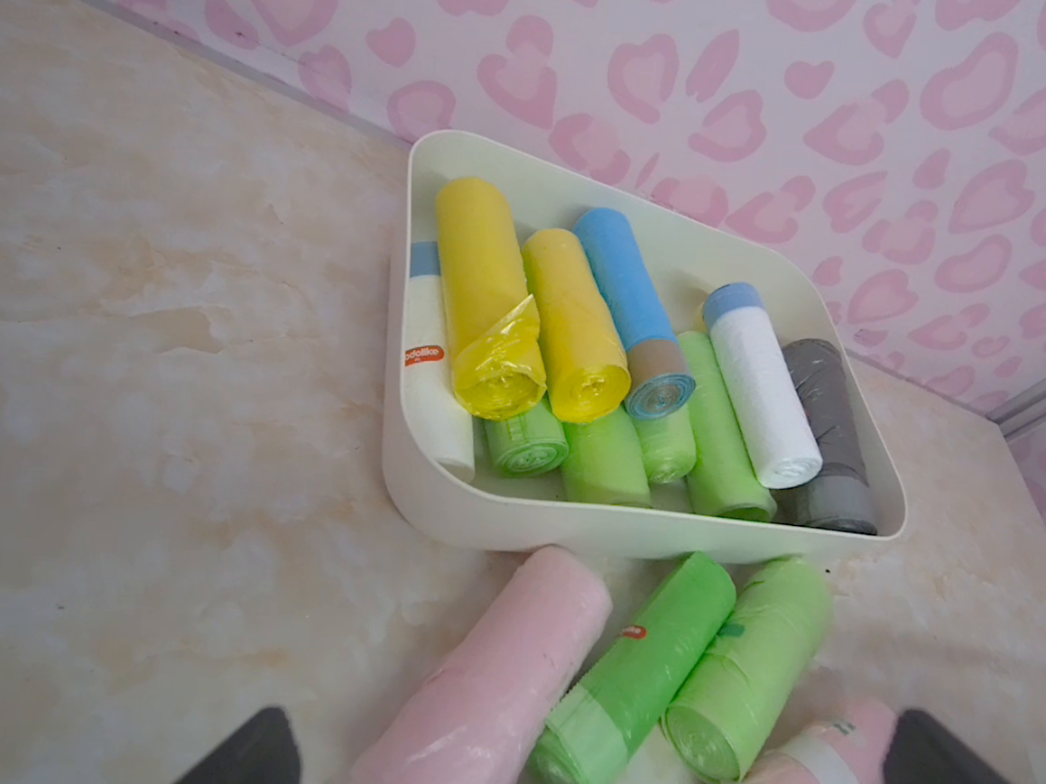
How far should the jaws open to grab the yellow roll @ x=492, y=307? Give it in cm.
4.7cm
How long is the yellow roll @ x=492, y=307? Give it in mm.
138mm
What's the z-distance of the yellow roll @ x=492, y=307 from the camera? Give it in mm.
327mm
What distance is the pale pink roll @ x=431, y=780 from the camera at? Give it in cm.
23.1cm
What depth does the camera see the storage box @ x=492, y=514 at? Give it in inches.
11.2in
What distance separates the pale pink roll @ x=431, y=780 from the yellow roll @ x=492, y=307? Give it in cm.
20.6cm
